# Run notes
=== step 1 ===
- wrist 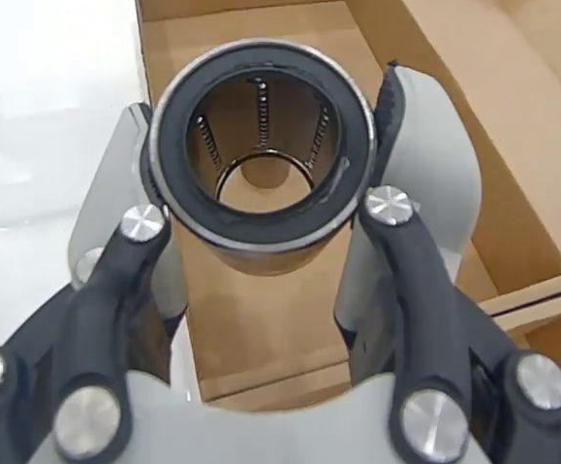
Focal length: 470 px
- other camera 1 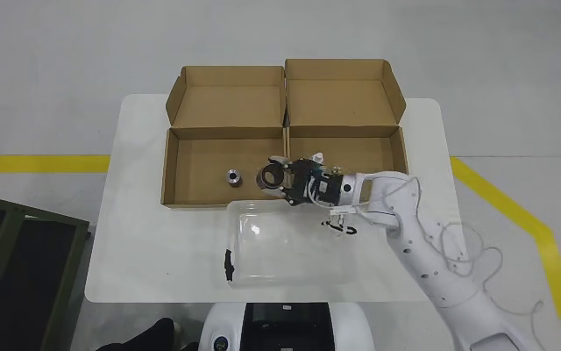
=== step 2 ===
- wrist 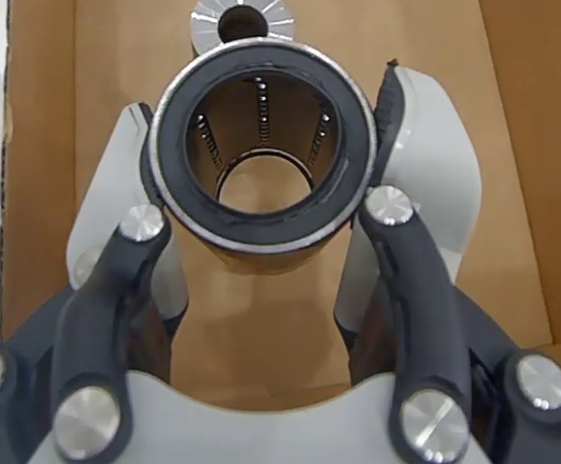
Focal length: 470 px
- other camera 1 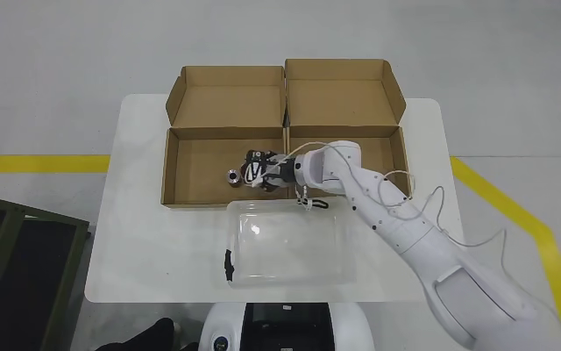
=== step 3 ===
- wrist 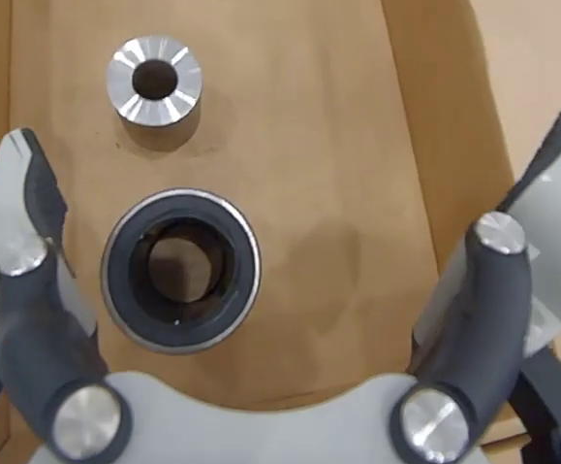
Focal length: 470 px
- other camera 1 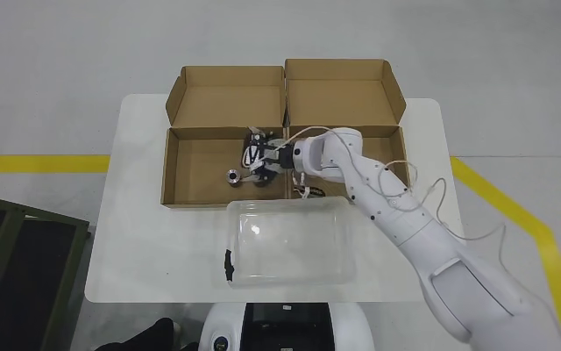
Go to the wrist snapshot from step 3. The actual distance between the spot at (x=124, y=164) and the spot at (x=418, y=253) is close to 14.9 cm.
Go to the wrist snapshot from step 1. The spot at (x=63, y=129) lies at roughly 34.4 cm from the camera.
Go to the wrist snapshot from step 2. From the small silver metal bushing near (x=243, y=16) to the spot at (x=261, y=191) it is 7.4 cm.
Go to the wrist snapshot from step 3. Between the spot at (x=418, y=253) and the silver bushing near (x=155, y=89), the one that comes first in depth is the silver bushing near (x=155, y=89).
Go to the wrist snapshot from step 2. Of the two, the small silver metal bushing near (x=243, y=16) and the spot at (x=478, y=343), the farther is the small silver metal bushing near (x=243, y=16).
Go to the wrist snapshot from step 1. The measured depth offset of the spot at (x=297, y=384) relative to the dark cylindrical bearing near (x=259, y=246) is 13.0 cm.
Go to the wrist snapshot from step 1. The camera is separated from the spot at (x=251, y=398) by 22.7 cm.
